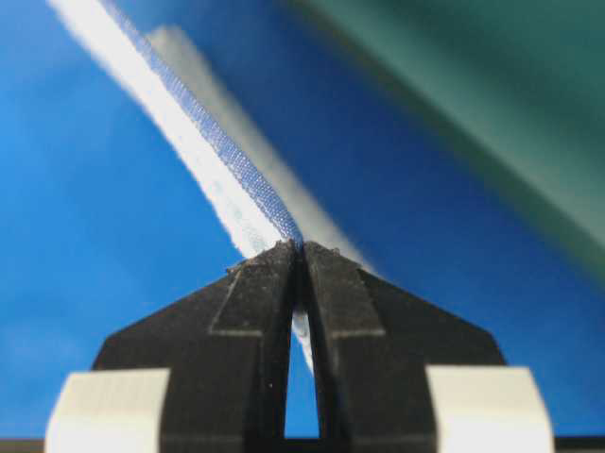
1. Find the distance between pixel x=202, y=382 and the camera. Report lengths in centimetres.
about 7.8 cm
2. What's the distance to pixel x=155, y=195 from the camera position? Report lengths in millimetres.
about 471 mm
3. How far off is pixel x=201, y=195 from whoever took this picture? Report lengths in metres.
about 0.466 m
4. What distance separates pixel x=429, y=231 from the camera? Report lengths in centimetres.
about 43.0 cm
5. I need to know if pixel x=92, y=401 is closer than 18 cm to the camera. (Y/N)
Y
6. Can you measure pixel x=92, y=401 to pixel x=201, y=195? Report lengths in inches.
about 15.7 in
